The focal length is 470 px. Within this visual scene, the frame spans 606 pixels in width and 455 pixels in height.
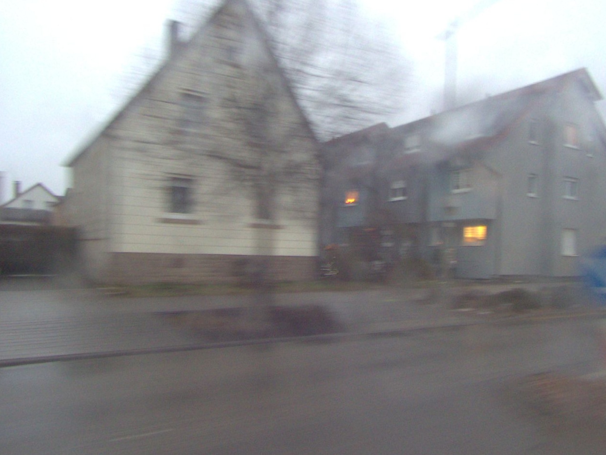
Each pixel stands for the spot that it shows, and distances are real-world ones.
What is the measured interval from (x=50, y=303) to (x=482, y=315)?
1015 cm

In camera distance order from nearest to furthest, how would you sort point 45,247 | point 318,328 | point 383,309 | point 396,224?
point 318,328 < point 383,309 < point 45,247 < point 396,224

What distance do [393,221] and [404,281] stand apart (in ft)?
9.32

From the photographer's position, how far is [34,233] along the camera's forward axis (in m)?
17.1

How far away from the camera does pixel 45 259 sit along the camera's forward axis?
17.4 meters

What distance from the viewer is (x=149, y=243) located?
1494 centimetres

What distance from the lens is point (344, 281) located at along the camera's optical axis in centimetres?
1716

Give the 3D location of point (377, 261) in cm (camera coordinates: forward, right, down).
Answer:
(2015, 313, 140)

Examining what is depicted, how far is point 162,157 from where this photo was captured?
15266mm

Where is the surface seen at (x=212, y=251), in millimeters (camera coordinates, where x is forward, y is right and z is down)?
(16173, -3110, 806)

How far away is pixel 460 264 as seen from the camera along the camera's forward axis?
25.7 metres

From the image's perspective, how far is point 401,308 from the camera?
479 inches

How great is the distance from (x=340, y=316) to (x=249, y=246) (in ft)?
24.0

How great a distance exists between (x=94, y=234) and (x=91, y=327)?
8449mm

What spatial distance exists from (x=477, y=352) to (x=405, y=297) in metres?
7.07

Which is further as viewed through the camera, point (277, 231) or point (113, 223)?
point (277, 231)

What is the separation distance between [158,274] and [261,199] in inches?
257

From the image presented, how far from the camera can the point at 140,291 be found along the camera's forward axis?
12808 millimetres

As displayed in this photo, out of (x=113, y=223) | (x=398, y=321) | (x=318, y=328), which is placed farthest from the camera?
(x=113, y=223)

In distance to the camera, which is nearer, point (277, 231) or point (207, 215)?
point (207, 215)

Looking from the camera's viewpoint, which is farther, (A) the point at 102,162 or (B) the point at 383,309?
(A) the point at 102,162

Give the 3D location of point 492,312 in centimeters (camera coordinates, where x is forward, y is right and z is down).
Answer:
(1206, 480, 208)

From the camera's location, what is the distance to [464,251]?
2539cm
